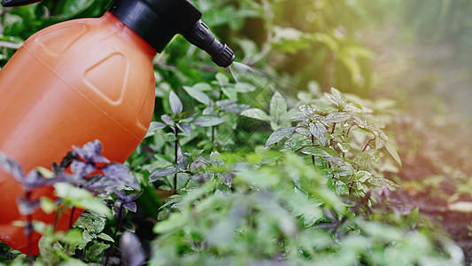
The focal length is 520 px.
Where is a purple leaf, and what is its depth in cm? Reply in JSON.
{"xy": [120, 175], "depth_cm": 46.0}
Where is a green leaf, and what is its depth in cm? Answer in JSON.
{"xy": [207, 121], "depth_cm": 61.9}
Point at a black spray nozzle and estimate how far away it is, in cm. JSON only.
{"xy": [210, 44], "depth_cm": 58.1}
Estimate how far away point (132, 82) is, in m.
0.533
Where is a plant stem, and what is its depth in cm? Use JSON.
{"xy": [175, 158], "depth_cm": 62.3}
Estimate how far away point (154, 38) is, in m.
0.546
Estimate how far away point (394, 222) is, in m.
0.486
